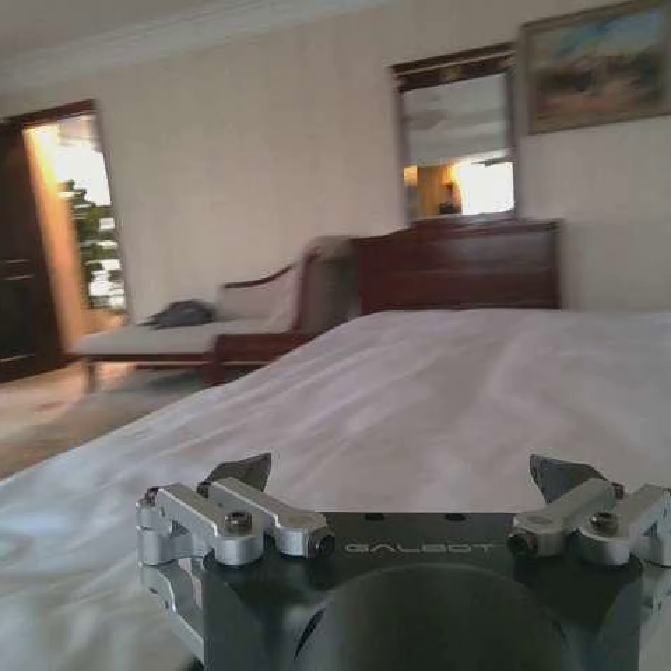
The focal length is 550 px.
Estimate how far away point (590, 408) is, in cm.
64.3
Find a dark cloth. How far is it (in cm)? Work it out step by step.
Position in the image: (183, 313)
Opposite edges: (150, 316), (213, 310)
Size in pixels = sqrt((213 - 150)^2 + (316 - 310)^2) = 63 px
Physical size: about 44.7 cm
Depth = focal length * physical size / size in pixels = 550 * 44.7 / 63 = 390.2 cm
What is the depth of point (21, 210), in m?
4.37
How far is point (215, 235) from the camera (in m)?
3.98
